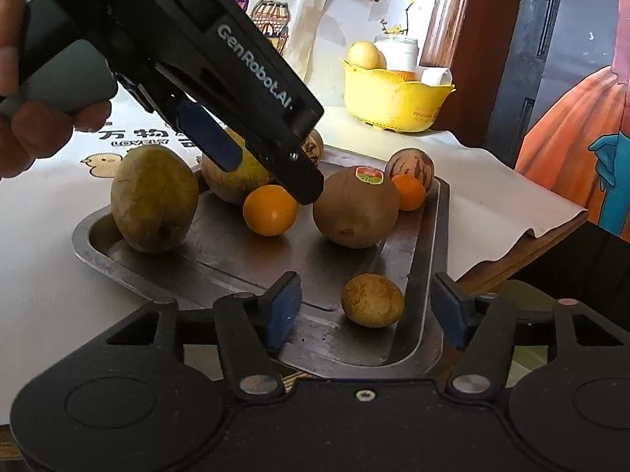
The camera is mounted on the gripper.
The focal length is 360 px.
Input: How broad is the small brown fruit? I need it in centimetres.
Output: 3.0
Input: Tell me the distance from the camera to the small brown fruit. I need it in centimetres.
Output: 16.0
